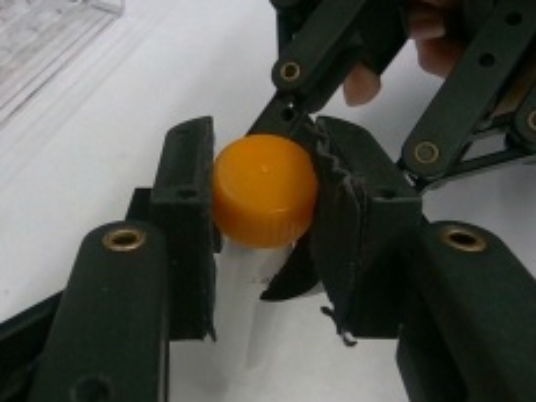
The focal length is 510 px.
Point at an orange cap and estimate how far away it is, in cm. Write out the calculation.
Position in the image: (265, 184)
Edges: (265, 135), (265, 247)
Size in the image = 247 - 135 = 112 px
True size: about 2.0 cm
Distance = focal length * true size / size in the image = 510 * 2.0 / 112 = 9.1 cm
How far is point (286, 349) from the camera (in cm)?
21.0
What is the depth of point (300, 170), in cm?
8.7
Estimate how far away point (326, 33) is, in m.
0.130
